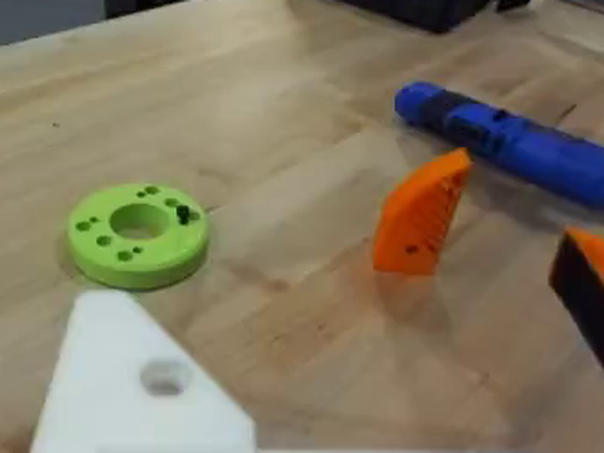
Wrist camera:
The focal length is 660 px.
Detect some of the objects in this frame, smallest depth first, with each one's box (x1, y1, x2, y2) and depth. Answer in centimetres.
- orange plastic wedge: [373, 149, 471, 275], 41.6 cm
- green round disc: [64, 184, 209, 289], 43.2 cm

